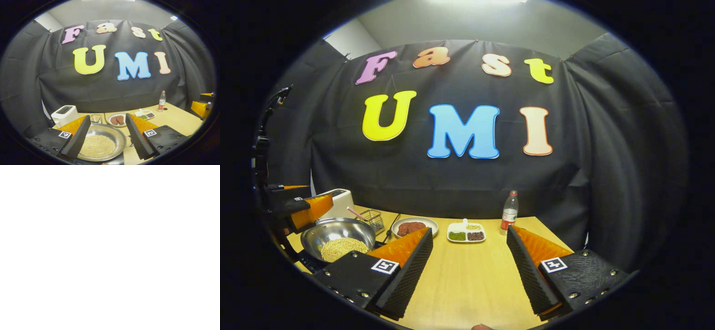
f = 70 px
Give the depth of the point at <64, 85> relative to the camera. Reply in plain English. Maybe 26.2 inches.
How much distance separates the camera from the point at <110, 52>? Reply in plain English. The depth is 27.1 inches.
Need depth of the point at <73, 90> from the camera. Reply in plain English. The depth is 26.6 inches.
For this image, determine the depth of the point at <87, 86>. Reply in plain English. 26.9 inches from the camera.
